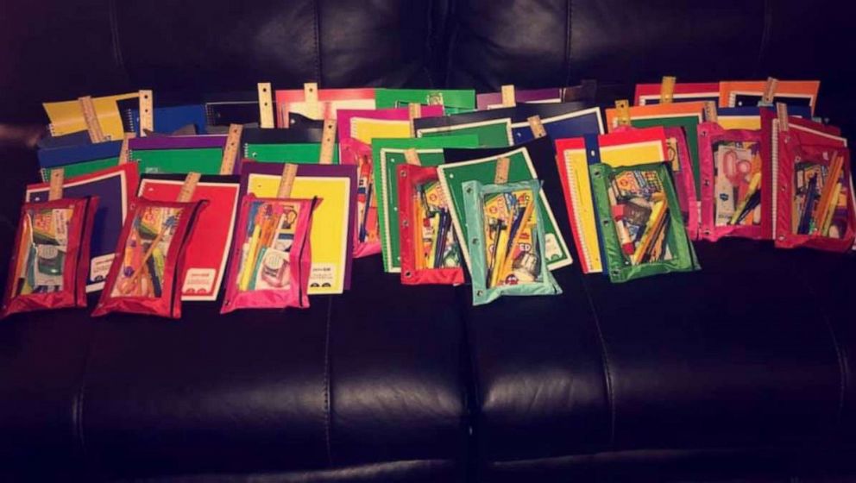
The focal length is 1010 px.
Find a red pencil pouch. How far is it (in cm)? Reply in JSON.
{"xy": [150, 259], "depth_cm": 195.3}
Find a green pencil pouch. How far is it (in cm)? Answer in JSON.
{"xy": [506, 241], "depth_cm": 197.0}
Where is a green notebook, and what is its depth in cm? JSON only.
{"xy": [391, 186], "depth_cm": 207.0}
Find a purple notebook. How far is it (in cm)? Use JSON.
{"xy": [323, 220], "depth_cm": 202.9}
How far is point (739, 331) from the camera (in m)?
1.862
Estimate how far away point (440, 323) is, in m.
1.901
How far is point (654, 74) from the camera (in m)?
2.233
